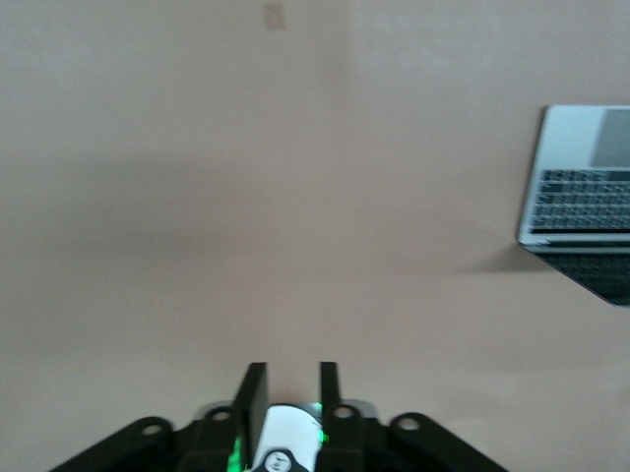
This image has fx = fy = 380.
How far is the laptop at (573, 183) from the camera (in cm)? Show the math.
Actual size ≈ 24.7 cm
Edge pixels: (573, 105), (573, 279)
Size in the image = 279 − 105 = 174 px
Distance = focal length × actual size / size in the image = 380 × 24.7 / 174 = 53.9 cm
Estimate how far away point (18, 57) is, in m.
0.482
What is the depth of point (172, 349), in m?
0.654
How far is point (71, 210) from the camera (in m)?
0.557
